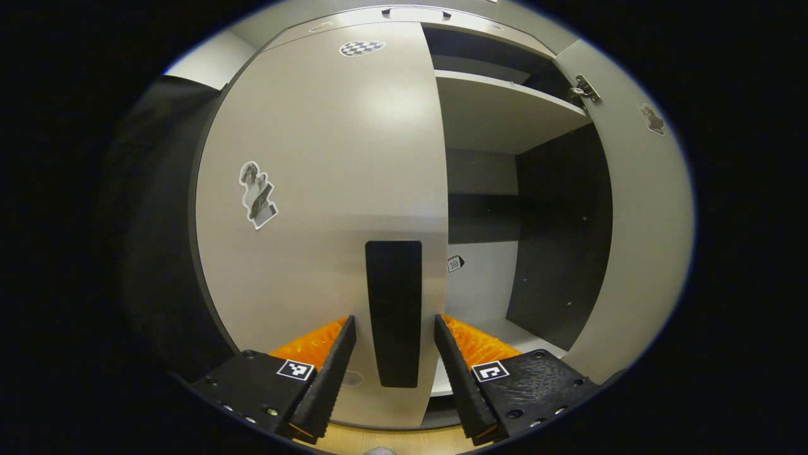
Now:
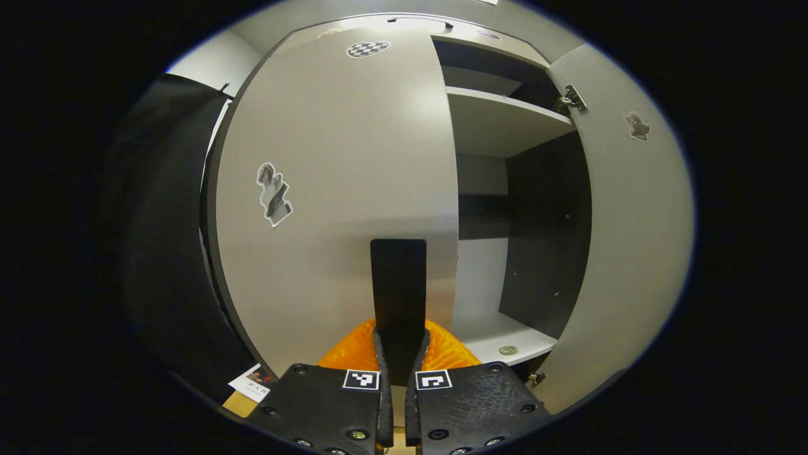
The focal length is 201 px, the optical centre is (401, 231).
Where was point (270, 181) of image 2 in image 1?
[254, 181]
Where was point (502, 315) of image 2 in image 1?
[510, 322]
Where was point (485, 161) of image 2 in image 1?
[494, 158]
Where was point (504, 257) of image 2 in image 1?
[513, 262]
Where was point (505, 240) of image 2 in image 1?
[514, 243]
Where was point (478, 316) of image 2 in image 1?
[483, 323]
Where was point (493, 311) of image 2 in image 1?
[500, 318]
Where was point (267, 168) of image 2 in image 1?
[251, 167]
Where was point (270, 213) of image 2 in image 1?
[253, 215]
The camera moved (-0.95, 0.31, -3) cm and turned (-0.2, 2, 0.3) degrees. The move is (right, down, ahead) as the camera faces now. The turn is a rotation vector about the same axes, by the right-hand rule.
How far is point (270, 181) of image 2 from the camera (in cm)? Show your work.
In image 1: (254, 181)
Lens distortion: too large to triangulate
Depth ≈ 15.7 cm
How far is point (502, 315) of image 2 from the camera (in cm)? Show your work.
In image 1: (510, 322)
Lens distortion: too large to triangulate
Depth ≈ 43.7 cm
